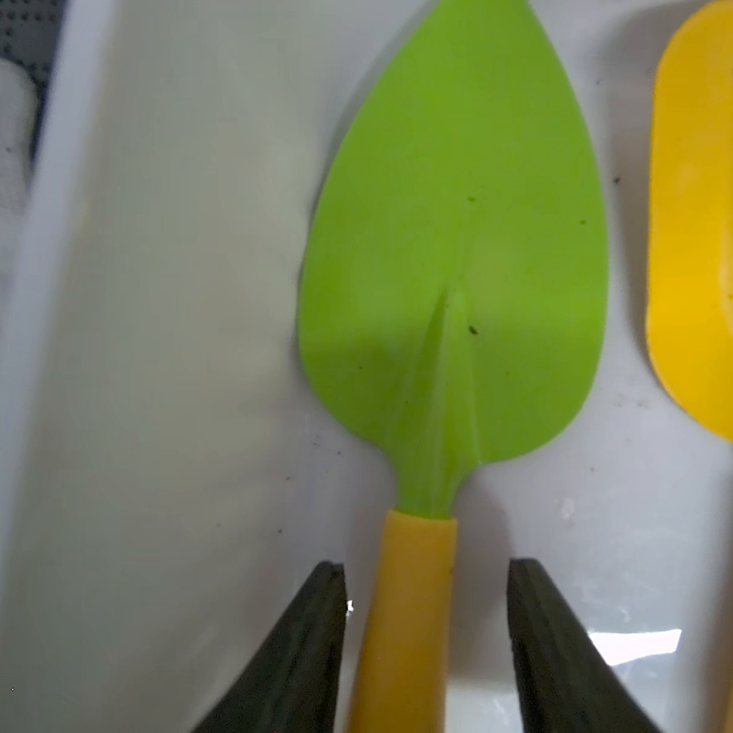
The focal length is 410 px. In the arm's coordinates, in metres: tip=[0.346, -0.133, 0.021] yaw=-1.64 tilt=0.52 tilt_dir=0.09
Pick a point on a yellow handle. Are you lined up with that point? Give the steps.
Yellow handle: at (399, 691)
Spot straight below the gripper: (419, 586)
Offset right in the picture ≈ -0.003 m
Offset up in the picture ≈ -0.012 m
Picture right, in the arm's axes = (cos(yaw), sin(yaw)) = (cos(-1.64), sin(-1.64)) = (-0.069, -0.998)
Picture up, in the arm's axes = (-sin(yaw), cos(yaw)) = (0.998, -0.069)
Move = offset right × picture right + offset up × picture up = -0.003 × (-0.069, -0.998) + (-0.012) × (0.998, -0.069) = (-0.012, 0.004) m
New position = tip + move = (0.346, -0.133) + (-0.012, 0.004) = (0.334, -0.129) m
Length of the move = √((-0.012)² + 0.004²) = 0.013 m
Lined up (within 0.02 m)? 0.013 < 0.02, so yes
